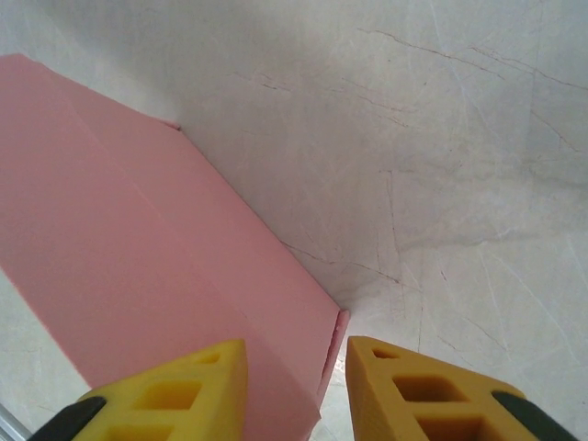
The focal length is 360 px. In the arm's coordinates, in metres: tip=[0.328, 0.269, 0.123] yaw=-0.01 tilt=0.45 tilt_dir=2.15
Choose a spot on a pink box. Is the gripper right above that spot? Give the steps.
Pink box: pixel (141, 261)
Going straight down, the gripper lands at: (346, 268)
Gap right in the image ~ -0.050 m
Gap up in the image ~ 0.022 m
Image right, in the arm's axes = (cos(yaw), sin(yaw)) = (cos(-0.01), sin(-0.01)) = (1.000, -0.010)
Image up, in the arm's axes = (-sin(yaw), cos(yaw)) = (0.010, 1.000)
Move = gap right * image right + gap up * image up = -0.050 * (1.000, -0.010) + 0.022 * (0.010, 1.000) = (-0.050, 0.022) m
Target = tip + move = (0.328, 0.269) + (-0.050, 0.022) = (0.278, 0.291) m
Length of the move = sqrt((-0.050)**2 + 0.022**2) = 0.055 m
Lined up (within 0.02 m)? 0.055 >= 0.02, so no
